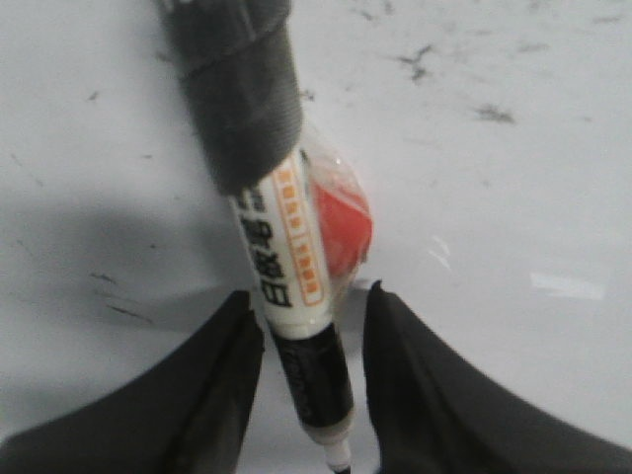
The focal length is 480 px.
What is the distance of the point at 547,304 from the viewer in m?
0.120

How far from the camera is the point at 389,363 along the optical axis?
98 mm

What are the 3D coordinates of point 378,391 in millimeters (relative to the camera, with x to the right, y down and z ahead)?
(13, 38, 106)

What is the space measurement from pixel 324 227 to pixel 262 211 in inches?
0.72

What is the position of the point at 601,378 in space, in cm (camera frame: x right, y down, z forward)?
(7.6, 4.3, 12.9)

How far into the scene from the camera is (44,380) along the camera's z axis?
0.163 metres

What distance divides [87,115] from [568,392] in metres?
0.142

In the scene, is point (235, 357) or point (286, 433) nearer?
point (235, 357)

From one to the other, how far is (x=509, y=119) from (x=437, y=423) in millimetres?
60

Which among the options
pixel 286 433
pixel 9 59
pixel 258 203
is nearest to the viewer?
pixel 258 203

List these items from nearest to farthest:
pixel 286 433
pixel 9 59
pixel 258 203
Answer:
pixel 258 203
pixel 9 59
pixel 286 433

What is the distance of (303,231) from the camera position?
0.299ft

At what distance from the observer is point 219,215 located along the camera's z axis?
0.392ft

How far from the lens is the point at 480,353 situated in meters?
0.131

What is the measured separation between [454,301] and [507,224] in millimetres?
25

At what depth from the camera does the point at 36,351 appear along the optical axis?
15.6 centimetres

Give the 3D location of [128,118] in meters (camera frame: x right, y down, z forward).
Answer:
(-0.042, -0.022, 0.109)

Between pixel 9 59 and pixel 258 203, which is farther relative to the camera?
pixel 9 59

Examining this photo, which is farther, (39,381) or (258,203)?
(39,381)

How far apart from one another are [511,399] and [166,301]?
0.312 feet

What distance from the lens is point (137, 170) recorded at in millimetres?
116

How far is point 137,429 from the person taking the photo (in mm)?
64

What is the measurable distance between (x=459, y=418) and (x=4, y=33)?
11.5cm
